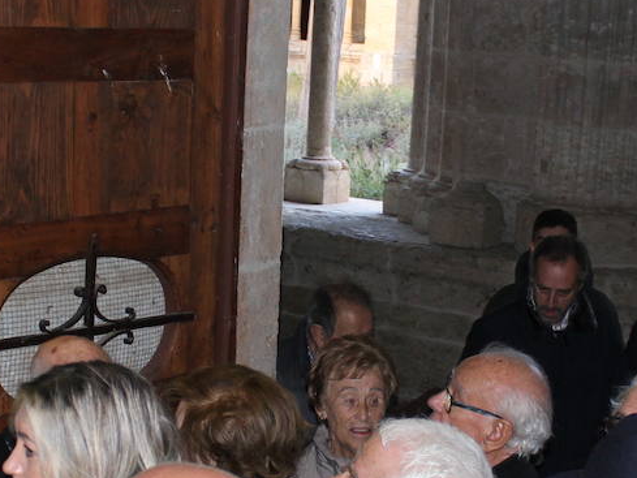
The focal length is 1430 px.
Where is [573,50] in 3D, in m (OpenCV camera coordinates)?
(1.40, -1.04, 7.87)

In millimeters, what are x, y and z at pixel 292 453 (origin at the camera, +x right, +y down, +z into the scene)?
(-56, 464, 3080)

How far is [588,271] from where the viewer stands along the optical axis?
5.07 m

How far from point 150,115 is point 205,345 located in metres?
0.74

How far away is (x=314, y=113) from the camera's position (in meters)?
10.8

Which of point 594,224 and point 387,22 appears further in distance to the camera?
point 387,22

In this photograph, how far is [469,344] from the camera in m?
5.09

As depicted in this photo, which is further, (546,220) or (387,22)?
(387,22)

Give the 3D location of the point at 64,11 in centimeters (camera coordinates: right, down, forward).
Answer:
(-69, -62, 391)

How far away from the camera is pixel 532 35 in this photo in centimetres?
804

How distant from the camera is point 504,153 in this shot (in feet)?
26.9

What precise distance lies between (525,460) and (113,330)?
1.32 m

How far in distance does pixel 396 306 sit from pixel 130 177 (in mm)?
4386

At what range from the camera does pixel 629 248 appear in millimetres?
7688

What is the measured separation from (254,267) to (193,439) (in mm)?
1529

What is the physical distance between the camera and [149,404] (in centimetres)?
261

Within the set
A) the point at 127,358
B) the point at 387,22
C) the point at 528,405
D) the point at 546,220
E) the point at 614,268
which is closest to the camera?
the point at 528,405

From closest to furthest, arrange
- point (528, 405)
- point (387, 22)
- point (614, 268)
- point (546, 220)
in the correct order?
point (528, 405) → point (546, 220) → point (614, 268) → point (387, 22)

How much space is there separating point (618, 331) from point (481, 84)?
3.33 metres

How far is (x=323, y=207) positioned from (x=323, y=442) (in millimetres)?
6253

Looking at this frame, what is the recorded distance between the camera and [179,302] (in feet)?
14.2

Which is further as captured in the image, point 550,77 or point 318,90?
point 318,90

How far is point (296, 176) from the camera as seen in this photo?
10377 millimetres
